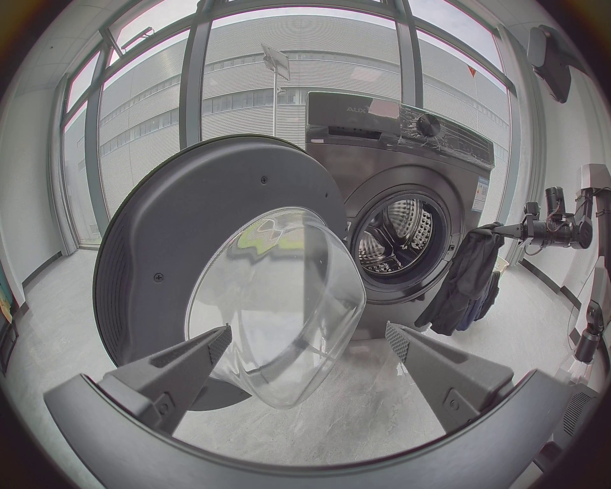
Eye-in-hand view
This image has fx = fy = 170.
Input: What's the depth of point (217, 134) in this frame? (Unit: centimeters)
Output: I'd say 96.6 cm.
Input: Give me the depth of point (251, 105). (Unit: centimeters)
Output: Roughly 88.0 cm.
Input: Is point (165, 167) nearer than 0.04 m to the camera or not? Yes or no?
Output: no
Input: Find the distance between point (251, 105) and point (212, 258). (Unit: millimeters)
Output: Best guess: 1235 mm.
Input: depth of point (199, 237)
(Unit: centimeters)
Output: The camera is 12.3 cm from point (199, 237).
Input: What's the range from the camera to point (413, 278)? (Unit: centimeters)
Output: 49.1 cm or so.
